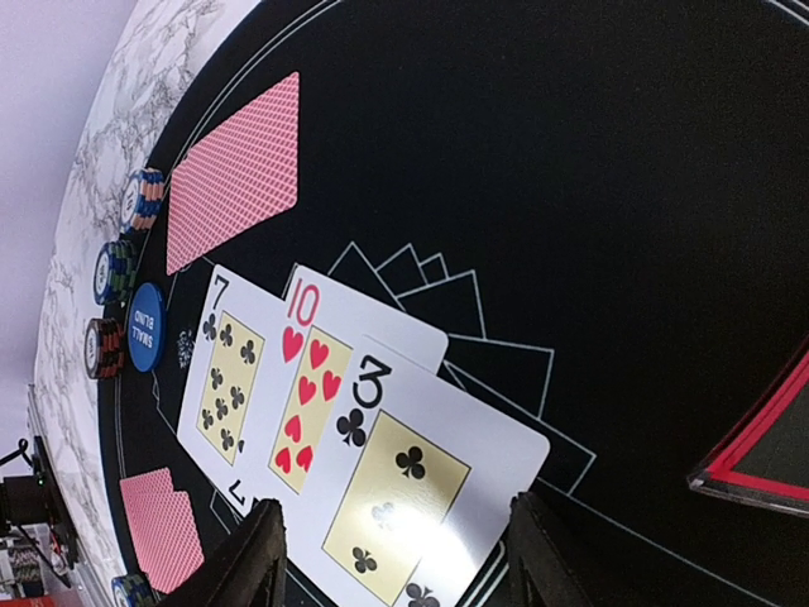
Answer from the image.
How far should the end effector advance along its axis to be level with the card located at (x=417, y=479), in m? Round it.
About 0.02m
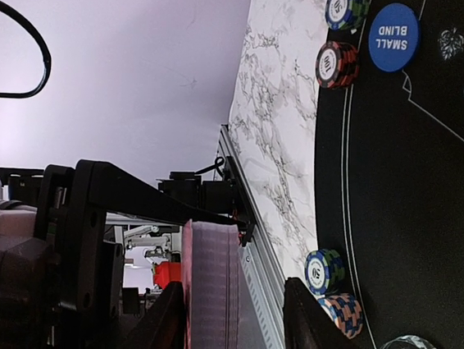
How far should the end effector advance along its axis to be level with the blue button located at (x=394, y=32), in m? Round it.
About 0.11m
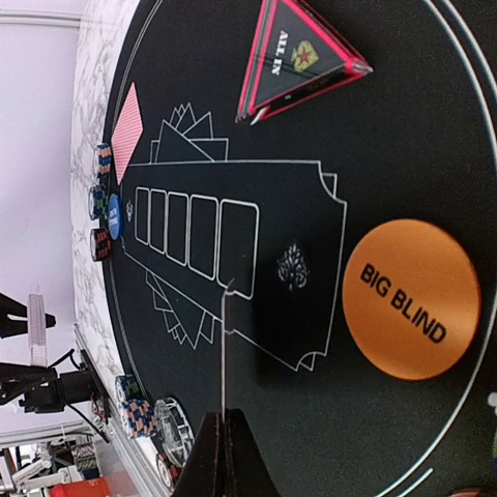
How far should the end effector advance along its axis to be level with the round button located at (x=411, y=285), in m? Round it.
About 0.02m
